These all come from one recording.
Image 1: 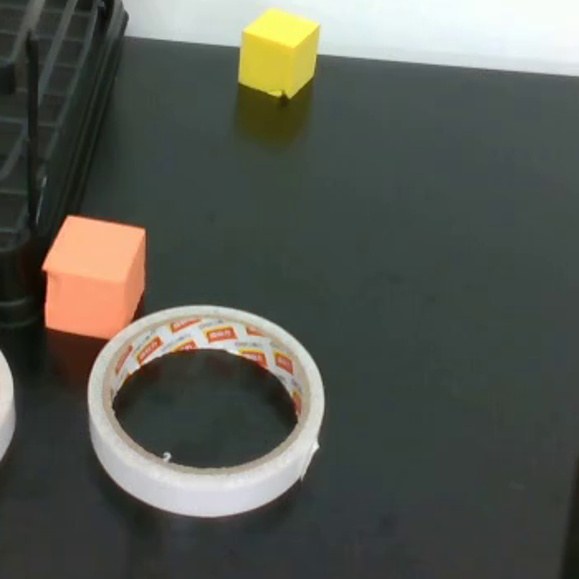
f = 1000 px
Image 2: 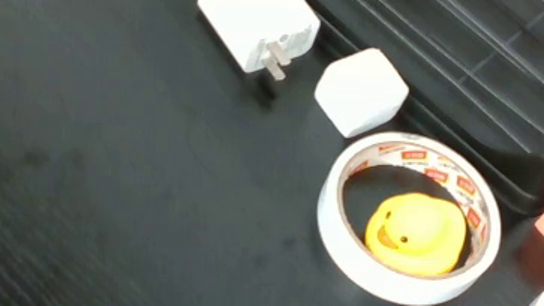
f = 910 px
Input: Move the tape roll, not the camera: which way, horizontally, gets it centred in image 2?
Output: left
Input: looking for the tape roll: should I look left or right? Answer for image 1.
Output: left
